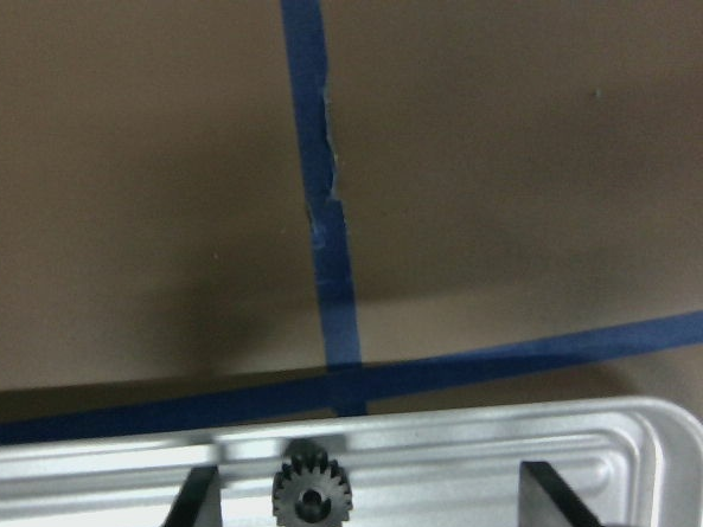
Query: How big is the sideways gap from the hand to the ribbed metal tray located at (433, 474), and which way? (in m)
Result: right: 0.021
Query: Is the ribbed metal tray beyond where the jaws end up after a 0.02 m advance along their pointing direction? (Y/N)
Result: N
